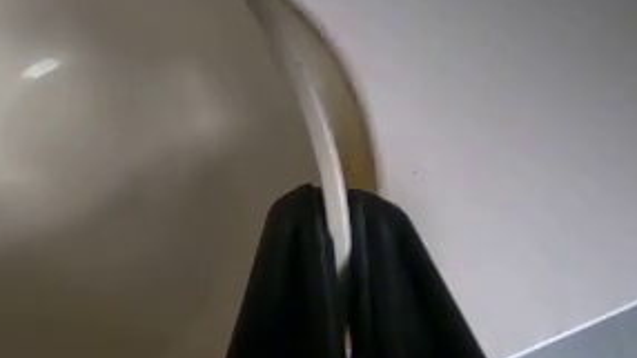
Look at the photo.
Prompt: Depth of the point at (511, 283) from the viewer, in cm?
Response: 19.9 cm

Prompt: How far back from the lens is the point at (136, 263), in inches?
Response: 7.3 in

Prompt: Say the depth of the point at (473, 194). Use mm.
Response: 207 mm

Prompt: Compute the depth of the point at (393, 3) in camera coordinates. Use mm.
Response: 222 mm

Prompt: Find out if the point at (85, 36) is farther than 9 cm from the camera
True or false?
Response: True

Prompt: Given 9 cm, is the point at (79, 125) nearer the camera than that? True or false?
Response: False

